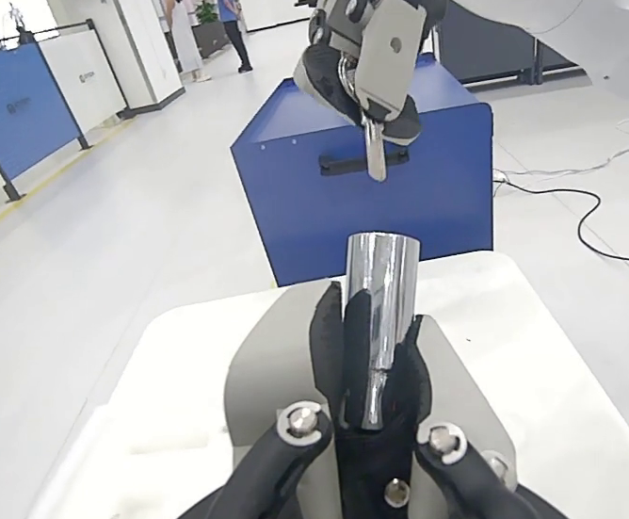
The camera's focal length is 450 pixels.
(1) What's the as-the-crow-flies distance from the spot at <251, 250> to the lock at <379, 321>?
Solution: Approx. 2.2 m
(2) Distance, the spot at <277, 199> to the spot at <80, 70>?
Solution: Approx. 5.7 m
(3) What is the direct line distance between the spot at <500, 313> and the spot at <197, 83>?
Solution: Approx. 7.6 m
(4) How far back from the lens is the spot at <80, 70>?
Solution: Approx. 5.5 m
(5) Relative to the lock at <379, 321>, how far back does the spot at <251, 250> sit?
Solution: Approx. 2.2 m
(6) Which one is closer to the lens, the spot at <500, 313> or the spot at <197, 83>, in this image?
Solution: The spot at <500, 313>
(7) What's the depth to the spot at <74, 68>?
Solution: Approx. 5.4 m
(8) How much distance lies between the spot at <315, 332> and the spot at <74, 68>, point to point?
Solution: Approx. 6.2 m
